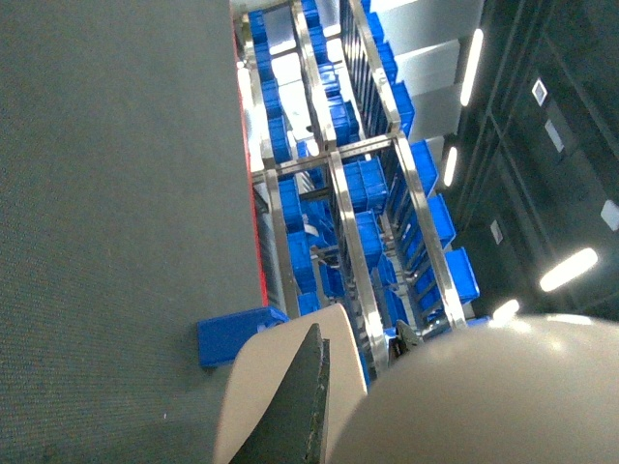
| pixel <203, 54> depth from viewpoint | 0.683m |
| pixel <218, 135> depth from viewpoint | 0.668m |
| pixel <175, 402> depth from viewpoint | 0.346m |
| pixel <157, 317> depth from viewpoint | 0.346m |
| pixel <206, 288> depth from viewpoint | 0.467m |
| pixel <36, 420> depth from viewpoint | 0.210m |
